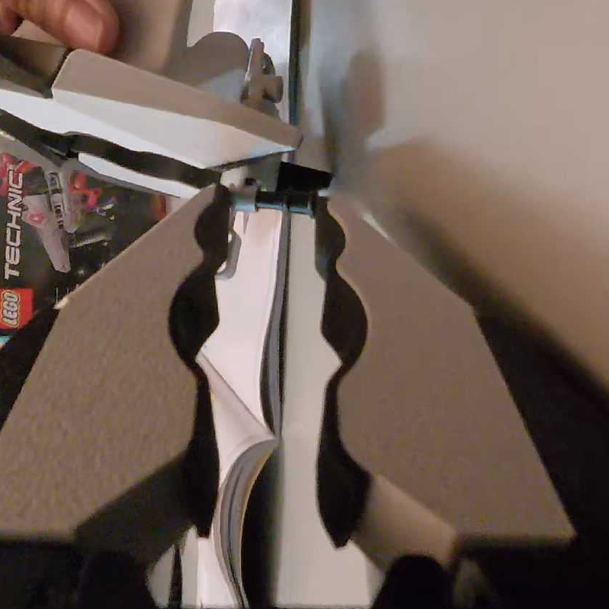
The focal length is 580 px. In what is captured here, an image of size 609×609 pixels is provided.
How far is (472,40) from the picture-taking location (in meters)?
0.113

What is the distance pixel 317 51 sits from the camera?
18.1cm

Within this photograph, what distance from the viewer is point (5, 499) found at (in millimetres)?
67

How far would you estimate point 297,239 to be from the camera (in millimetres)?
201

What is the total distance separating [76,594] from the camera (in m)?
0.063

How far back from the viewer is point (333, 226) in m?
0.121

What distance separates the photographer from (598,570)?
65 millimetres
